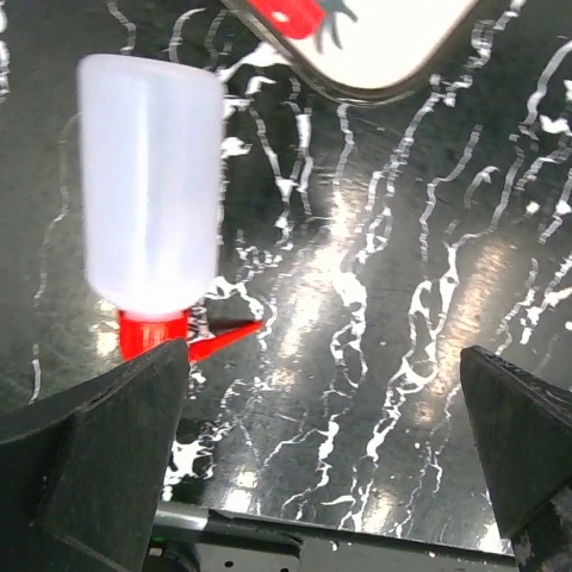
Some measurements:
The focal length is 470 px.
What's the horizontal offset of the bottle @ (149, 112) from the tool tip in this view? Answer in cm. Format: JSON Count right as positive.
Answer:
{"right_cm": -7.2}
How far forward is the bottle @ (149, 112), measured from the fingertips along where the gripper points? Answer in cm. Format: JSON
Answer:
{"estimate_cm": 9.1}
